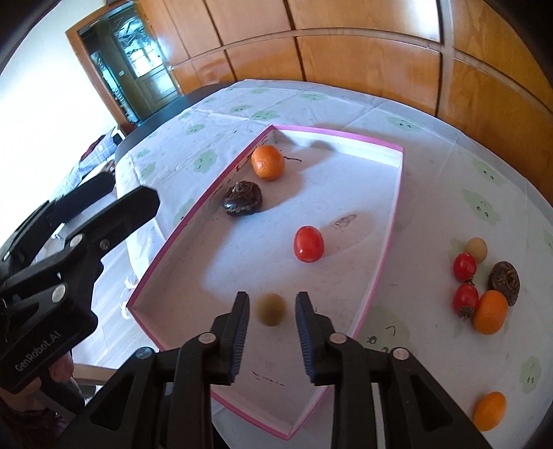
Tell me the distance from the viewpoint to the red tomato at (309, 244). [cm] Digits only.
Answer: 16.9
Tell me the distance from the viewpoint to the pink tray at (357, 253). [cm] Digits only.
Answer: 17.8
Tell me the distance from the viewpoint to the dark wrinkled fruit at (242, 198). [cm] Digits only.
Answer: 21.0
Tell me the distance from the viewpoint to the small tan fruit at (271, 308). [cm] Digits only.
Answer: 16.9
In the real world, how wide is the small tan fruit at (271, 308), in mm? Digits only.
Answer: 26
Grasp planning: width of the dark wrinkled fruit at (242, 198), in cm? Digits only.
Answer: 4.1
